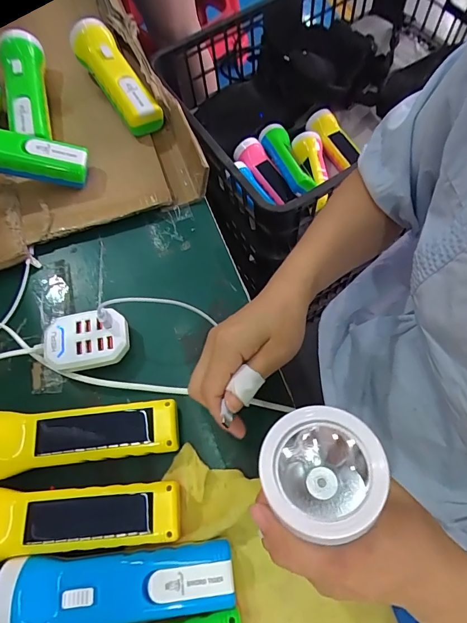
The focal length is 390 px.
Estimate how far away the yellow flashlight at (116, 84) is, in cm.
48.4
